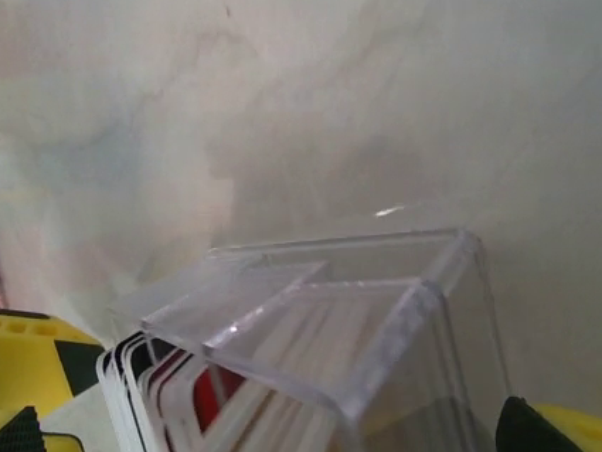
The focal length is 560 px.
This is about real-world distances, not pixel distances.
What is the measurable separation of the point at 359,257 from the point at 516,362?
1.63 inches

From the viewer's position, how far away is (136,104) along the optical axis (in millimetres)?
191

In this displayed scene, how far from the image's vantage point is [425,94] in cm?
11.1

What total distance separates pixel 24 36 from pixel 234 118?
0.152m

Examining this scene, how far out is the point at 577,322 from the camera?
102 millimetres

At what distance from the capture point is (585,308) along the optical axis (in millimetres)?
101

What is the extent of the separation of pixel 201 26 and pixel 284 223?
6.0 cm

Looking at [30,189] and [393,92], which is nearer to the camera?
[393,92]

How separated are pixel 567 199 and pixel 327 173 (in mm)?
55

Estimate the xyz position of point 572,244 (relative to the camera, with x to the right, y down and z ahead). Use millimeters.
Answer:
(47, 3, 99)

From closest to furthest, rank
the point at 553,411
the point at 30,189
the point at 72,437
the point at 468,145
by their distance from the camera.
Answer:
the point at 553,411 < the point at 468,145 < the point at 72,437 < the point at 30,189

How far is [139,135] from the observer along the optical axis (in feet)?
0.640

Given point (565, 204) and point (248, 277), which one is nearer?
point (565, 204)

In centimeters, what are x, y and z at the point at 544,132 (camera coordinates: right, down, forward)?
(4.1, -1.6, 9.7)

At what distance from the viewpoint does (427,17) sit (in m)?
0.107

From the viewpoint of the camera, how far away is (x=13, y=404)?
234mm

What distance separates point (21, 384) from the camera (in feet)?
0.763
